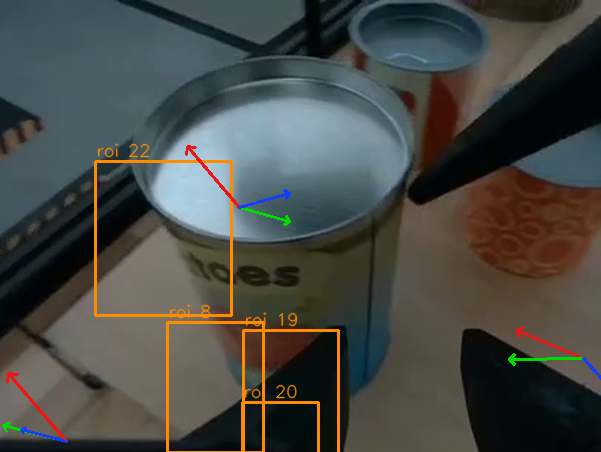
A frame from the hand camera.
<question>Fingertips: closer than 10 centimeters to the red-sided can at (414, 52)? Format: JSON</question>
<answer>{"answer": false}</answer>
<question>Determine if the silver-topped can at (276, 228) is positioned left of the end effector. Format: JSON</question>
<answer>{"answer": true}</answer>
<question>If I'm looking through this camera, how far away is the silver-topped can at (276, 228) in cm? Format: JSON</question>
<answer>{"answer_cm": 9.9}</answer>
